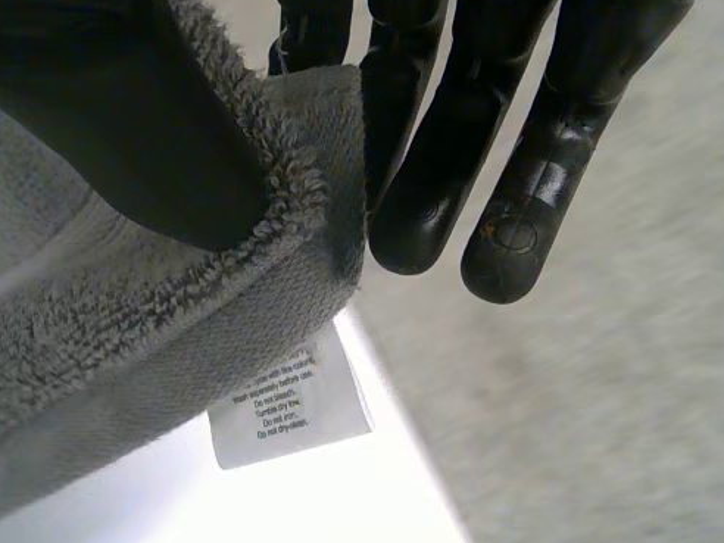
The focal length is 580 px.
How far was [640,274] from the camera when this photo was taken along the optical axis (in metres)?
0.623

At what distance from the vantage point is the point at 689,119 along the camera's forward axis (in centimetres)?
59.2

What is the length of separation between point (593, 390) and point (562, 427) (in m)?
0.056

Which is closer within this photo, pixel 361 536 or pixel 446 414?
pixel 361 536

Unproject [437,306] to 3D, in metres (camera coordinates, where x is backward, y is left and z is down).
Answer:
(-0.716, -0.092, 0.044)

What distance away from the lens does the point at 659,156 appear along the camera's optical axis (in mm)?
606

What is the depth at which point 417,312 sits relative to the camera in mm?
728

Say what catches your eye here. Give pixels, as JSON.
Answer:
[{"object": "white label", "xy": [287, 412]}]

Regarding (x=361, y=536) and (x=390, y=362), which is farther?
(x=390, y=362)

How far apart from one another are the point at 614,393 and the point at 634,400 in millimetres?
21

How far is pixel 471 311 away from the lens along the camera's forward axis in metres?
0.700

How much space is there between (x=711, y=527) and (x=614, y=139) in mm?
417

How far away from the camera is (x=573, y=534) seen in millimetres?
677

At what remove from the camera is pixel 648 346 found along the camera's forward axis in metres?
0.626

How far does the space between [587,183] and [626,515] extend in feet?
1.208

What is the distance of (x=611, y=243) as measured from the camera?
632 mm

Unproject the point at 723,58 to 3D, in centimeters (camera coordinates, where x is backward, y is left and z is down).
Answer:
(-57.6, -34.3, -20.3)
